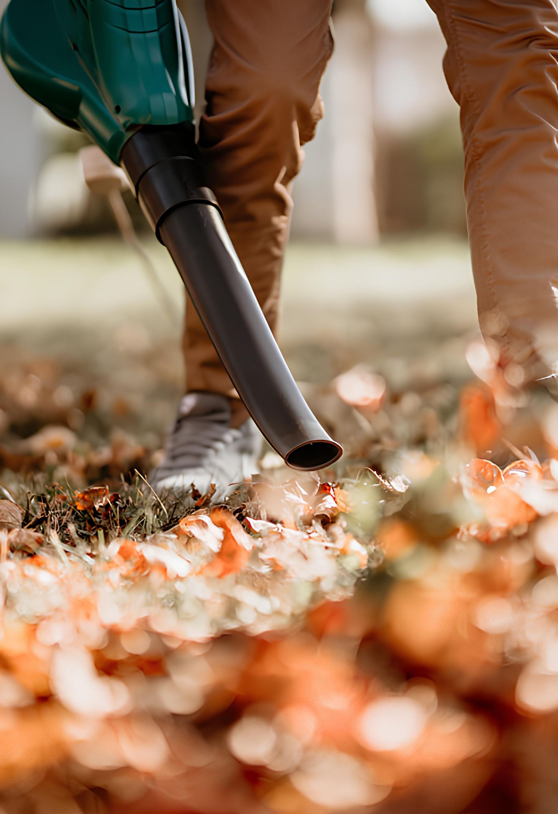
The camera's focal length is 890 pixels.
Q1. The black blower nozzle — how wide is it in reality?
A1. 6.5 cm.

Q2. How big is the nozzle opening along its longest side?
A2. 6.2 cm.

Q3. The black blower nozzle length?
A3. 43.6 cm.

